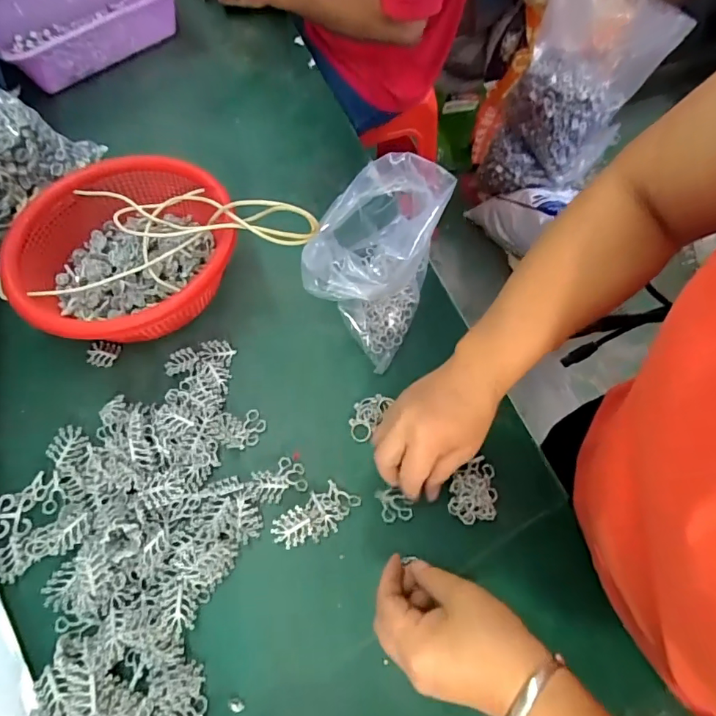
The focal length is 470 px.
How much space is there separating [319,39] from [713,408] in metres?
0.873

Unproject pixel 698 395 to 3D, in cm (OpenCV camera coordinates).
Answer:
(15.3, 1.6, 22.0)

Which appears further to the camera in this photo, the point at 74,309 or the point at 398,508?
the point at 74,309

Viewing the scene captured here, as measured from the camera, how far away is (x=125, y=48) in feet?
2.357

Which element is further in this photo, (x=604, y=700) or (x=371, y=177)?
(x=371, y=177)

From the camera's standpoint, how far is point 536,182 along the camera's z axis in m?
1.290

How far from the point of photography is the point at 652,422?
0.251m

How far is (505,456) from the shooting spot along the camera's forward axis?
45.3 cm

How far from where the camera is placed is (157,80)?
2.302 feet

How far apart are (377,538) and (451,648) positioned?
12.6 centimetres

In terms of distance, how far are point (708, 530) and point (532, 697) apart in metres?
0.145

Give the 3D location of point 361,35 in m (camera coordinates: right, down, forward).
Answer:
(0.005, -0.565, 0.772)

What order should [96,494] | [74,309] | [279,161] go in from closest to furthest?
[96,494]
[74,309]
[279,161]

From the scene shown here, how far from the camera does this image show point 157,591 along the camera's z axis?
39.3 cm

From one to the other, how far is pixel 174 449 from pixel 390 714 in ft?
0.883

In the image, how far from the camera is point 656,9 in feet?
3.187

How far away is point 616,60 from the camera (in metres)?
1.036

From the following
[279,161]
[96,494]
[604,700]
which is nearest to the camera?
[604,700]

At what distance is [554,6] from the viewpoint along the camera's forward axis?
1.064 meters

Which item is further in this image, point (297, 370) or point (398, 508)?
point (297, 370)

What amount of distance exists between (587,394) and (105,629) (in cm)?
52.5

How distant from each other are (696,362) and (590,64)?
121.1cm

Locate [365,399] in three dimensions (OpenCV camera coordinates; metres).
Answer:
(0.006, 0.038, 0.469)
